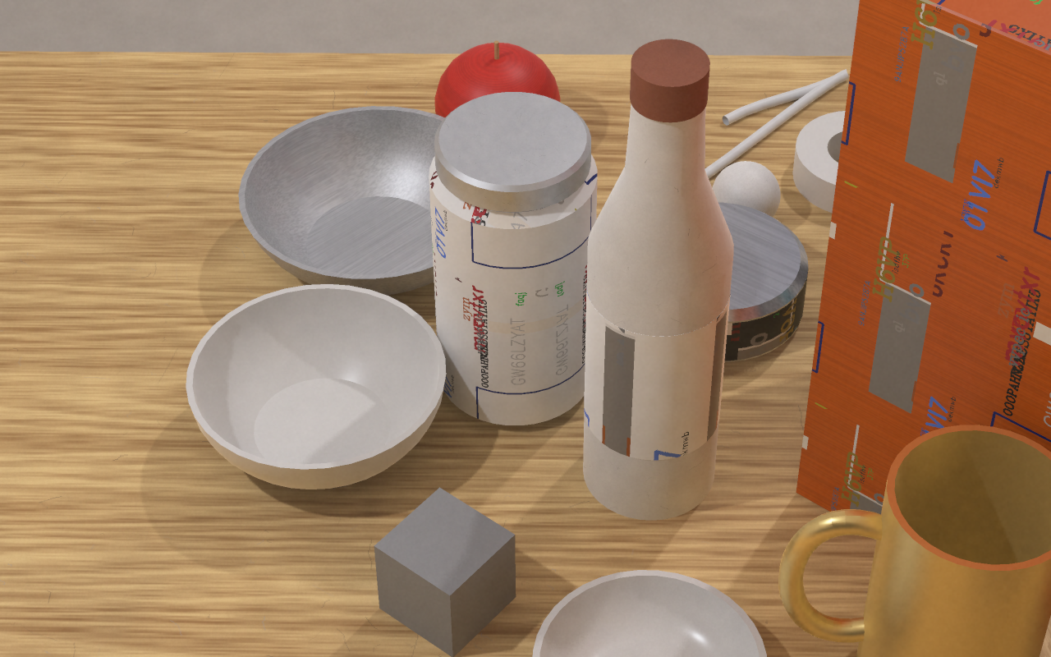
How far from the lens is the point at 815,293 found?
103.3cm

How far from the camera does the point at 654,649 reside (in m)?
0.872

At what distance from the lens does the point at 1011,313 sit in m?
0.789

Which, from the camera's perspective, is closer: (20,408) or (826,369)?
(826,369)

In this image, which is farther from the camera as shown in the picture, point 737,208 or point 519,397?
point 737,208

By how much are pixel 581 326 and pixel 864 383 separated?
0.456 ft

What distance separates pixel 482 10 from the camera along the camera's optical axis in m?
2.597

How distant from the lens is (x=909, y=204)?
2.596 feet

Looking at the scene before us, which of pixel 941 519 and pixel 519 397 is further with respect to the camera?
pixel 519 397

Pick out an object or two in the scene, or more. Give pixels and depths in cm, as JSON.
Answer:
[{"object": "mug", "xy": [965, 517], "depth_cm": 84.7}, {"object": "bowl", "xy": [347, 198], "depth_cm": 107.9}]

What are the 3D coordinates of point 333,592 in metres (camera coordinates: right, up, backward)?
(-0.083, -0.114, -0.899)

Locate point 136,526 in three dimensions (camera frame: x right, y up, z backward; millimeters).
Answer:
(-173, -88, -927)

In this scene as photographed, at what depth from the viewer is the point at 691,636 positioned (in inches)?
34.40

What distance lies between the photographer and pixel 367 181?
3.551 feet

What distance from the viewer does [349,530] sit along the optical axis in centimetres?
92.4

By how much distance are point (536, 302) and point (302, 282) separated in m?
0.176

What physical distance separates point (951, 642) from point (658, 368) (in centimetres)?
16.4

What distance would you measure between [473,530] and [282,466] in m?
0.091
